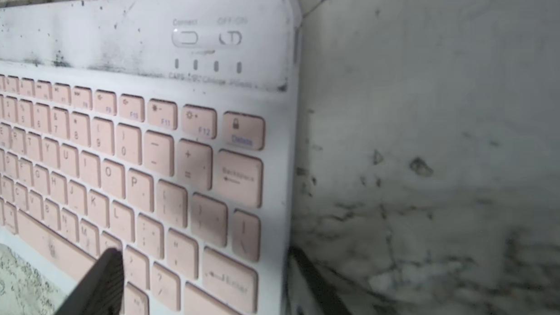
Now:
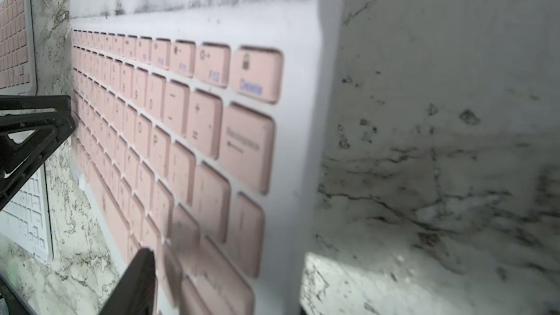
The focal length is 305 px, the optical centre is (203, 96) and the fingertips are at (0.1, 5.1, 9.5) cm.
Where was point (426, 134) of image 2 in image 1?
[372, 187]
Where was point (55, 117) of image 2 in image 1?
out of view
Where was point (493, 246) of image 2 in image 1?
out of view
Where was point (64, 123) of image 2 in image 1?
out of view
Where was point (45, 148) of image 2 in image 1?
out of view
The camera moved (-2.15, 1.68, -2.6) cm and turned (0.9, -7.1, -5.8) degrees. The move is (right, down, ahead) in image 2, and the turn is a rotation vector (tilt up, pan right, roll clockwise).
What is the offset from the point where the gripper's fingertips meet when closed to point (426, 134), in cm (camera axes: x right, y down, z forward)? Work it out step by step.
Same point in image 1: (372, 187)
Lens distortion: small
With the camera's turn undone = (372, 187) rotated by (-0.9, 7.1, 5.8) degrees = (415, 220)
Parallax in y = 220 − 134 = 86 px
Pixels from centre = 220 − 96 = 124 px
Depth = (focal length × move down − pixels from centre × move ahead) / parallax = (305 × 1.68 − 124 × (-2.6)) / 86 = (512.4 − (-322.4)) / 86 = 834.8 / 86 = 9.7 cm
Right of the camera = (x − centre x) × depth / focal length = (426 − 203) × 9.7 / 305 = 7.1 cm
Down from the camera = (y − centre y) × depth / focal length = (134 − 96) × 9.7 / 305 = 1.2 cm
Offset = (right, down, depth) − fingertips = (7.1, 1.2, 9.7) − (0.1, 5.1, 9.5) = (7.0, -3.9, 0.2) cm
Is that point where the fingertips would close? no
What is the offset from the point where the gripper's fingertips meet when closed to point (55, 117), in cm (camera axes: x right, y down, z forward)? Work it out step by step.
Same point in image 1: out of view, so can't triangulate
Depth ≈ 23.9 cm
Right of the camera = (x − centre x) × depth / focal length = (55 − 203) × 23.9 / 305 = -11.6 cm
Down from the camera = (y − centre y) × depth / focal length = (117 − 96) × 23.9 / 305 = 1.6 cm
Offset = (right, down, depth) − fingertips = (-11.6, 1.6, 23.9) − (0.1, 5.1, 9.5) = (-11.7, -3.5, 14.4) cm
Is that point where the fingertips would close? no
